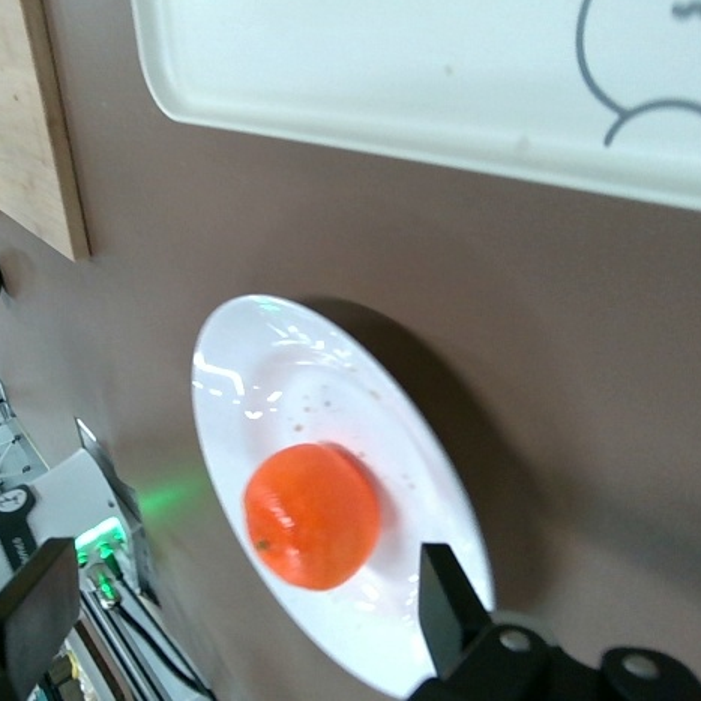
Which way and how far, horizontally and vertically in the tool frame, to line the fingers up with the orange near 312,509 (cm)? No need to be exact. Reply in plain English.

The alignment correction needed for the orange near 312,509 in the gripper's own frame is 2 centimetres to the right and 3 centimetres down.

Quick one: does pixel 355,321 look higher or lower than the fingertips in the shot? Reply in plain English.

Pixel 355,321 is higher in the shot.

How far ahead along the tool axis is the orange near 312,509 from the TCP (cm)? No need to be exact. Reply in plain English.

11 centimetres ahead.

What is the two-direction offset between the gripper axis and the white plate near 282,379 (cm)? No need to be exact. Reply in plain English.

Move 1 centimetre to the right and 2 centimetres up.

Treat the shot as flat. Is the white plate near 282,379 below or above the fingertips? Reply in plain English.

In the shot, the white plate near 282,379 is above the fingertips.

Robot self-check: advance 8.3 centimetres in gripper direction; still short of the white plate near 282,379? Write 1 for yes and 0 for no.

1

